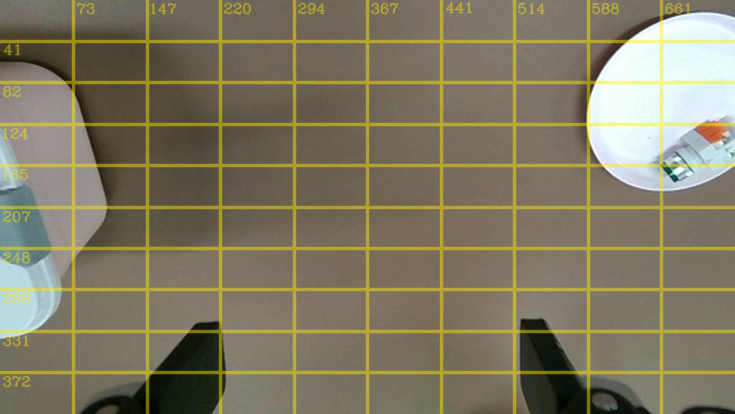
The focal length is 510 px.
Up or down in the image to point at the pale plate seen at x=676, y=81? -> up
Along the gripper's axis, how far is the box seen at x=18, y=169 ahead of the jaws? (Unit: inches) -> 8.6 inches
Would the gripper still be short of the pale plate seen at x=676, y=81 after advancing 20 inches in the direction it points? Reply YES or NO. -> NO
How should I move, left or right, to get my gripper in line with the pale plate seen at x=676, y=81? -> right
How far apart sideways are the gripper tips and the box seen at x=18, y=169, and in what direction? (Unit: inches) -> left: 11.0 inches
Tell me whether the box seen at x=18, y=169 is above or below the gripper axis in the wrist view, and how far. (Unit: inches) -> up: 0.7 inches
